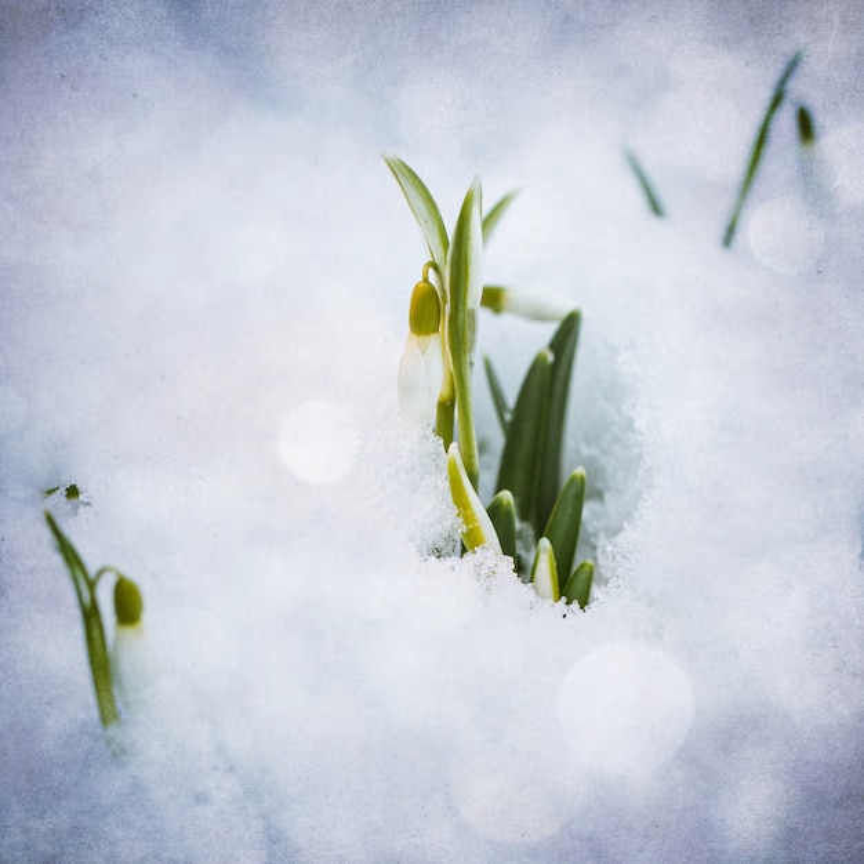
If you measured straight from the green leaf at (465, 316) to the small sprout in snow at (527, 413) with a ruler, what would you get?
Answer: 2.6 cm
If you measured straight from the snowdrop flower at (421, 356) to the green stem at (90, 621) with a ruler, what would you get?
[1] 2.3 cm [2] 1.2 cm [3] 4.2 cm [4] 7.7 cm
Answer: [4]
Determine the length of the green leaf at (465, 316).
[1] 1.4 cm [2] 5.1 cm [3] 9.9 cm [4] 2.7 cm
Answer: [2]
Depth reading at the green leaf at (465, 316)?
[1] 17.4 cm [2] 37.9 cm [3] 3.6 cm [4] 8.0 cm
Answer: [1]
what length is the small sprout in snow at (527, 413)
[1] 4.1 cm [2] 2.0 cm [3] 8.3 cm [4] 16.8 cm
Answer: [3]
Could you tell me how long the green stem at (90, 621) is in the real world?
[1] 2.0 cm [2] 4.0 cm
Answer: [2]
